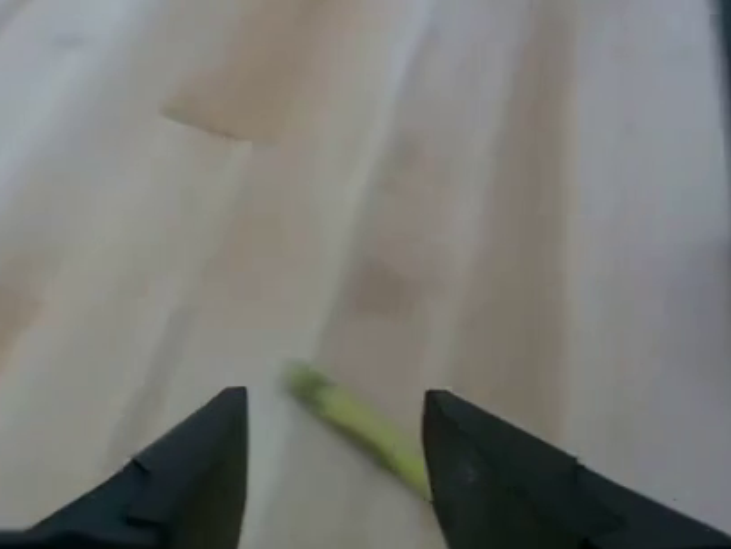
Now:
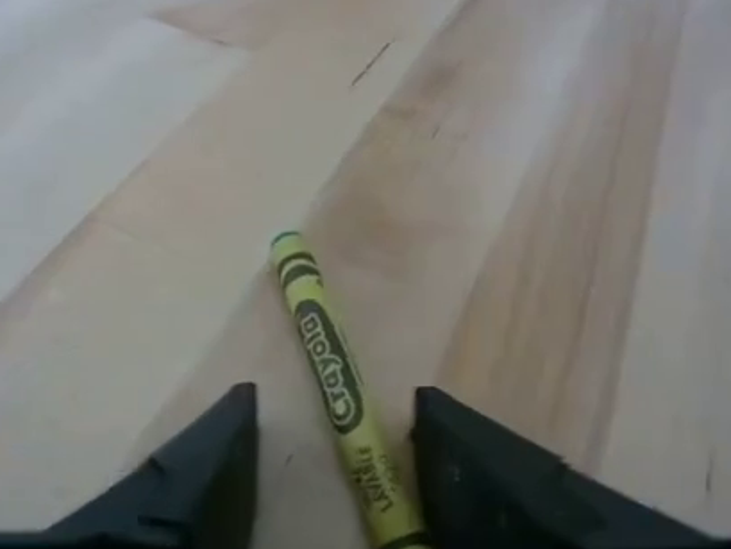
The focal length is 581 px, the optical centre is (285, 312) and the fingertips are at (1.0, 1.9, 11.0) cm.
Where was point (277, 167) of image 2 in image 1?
[307, 245]
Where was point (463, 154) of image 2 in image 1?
[432, 216]
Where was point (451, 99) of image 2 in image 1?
[414, 169]
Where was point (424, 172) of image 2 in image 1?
[408, 234]
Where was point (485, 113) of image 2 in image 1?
[440, 179]
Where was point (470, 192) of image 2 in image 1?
[443, 247]
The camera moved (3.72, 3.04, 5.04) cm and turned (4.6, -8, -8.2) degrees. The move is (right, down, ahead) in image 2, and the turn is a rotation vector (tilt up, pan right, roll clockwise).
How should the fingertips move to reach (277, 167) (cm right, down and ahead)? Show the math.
Match in image 1: (307, 245)
Lens distortion: small
With the camera's turn undone = (307, 245) rotated by (-4.6, 8, 8.2) degrees = (395, 301)
Disparity in y = 301 - 167 = 134 px
Pixels from centre = 301 - 312 = -11 px
Depth = (focal length * move down - pixels from centre * move ahead) / disparity = (581 * 3.04 - (-11) * 5.04) / 134 = (1766.24 - (-55.44)) / 134 = 1821.68 / 134 = 13.6 cm
Right of the camera = (x - centre x) * depth / focal length = (277 - 285) * 13.6 / 581 = -0.2 cm
Down from the camera = (y - centre y) * depth / focal length = (167 - 312) * 13.6 / 581 = -3.4 cm
Offset = (right, down, depth) - fingertips = (-0.2, -3.4, 13.6) - (1.0, 1.9, 11.0) = (-1.2, -5.3, 2.6) cm
Between the fingers? no
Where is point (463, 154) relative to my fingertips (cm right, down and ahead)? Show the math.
Match in image 1: (432, 216)
Lens distortion: small
With the camera's turn undone = (432, 216) rotated by (-4.6, 8, 8.2) degrees = (530, 289)
Disparity in y = 289 - 154 = 135 px
Pixels from centre = 289 - 312 = -23 px
Depth = (focal length * move down - pixels from centre * move ahead) / disparity = (581 * 3.04 - (-23) * 5.04) / 135 = (1766.24 - (-115.92)) / 135 = 1882.16 / 135 = 13.9 cm
Right of the camera = (x - centre x) * depth / focal length = (463 - 285) * 13.9 / 581 = 4.3 cm
Down from the camera = (y - centre y) * depth / focal length = (154 - 312) * 13.9 / 581 = -3.8 cm
Offset = (right, down, depth) - fingertips = (4.3, -3.8, 13.9) - (1.0, 1.9, 11.0) = (3.3, -5.7, 2.9) cm
Between the fingers? no
